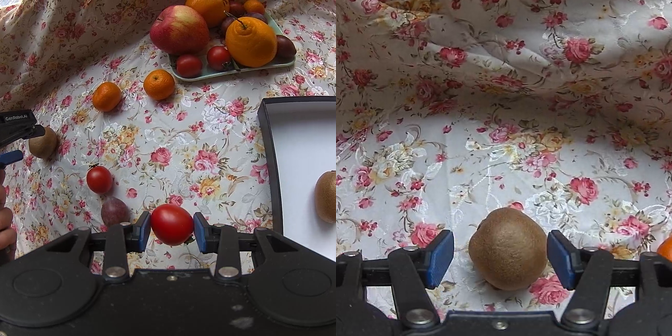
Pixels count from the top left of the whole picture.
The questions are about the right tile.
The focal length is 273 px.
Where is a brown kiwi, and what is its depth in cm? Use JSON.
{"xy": [508, 249], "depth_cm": 16.4}
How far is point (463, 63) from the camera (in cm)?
22.0
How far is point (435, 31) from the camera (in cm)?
21.0
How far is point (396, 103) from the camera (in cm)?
28.1
